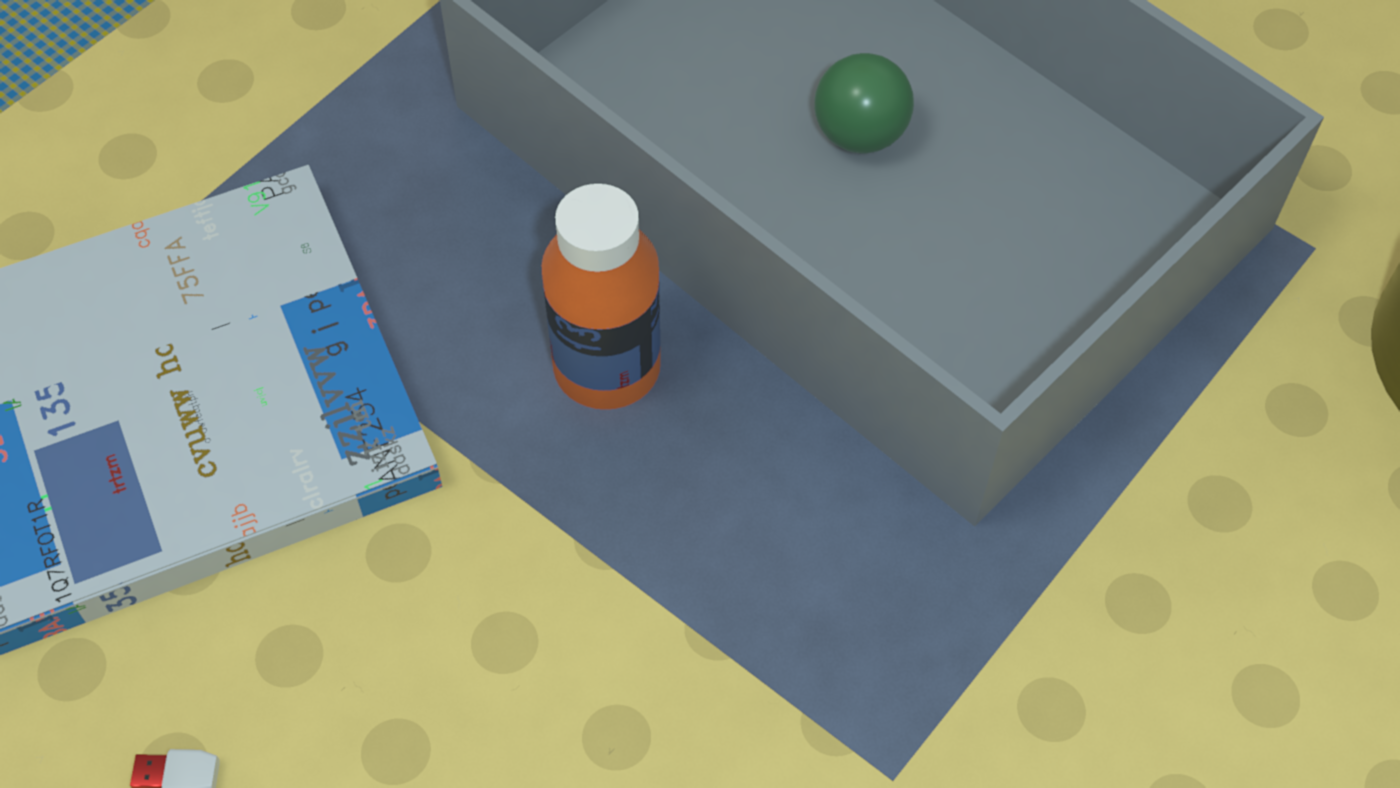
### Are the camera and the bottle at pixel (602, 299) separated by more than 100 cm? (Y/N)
N

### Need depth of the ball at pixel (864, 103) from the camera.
78.6 cm

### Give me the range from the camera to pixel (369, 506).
72.6 cm

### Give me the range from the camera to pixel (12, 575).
69.7 cm

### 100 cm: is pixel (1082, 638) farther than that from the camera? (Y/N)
N

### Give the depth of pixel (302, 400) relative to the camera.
73.7 cm

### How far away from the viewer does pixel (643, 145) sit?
73.1 cm

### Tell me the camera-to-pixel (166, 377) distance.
74.2 cm

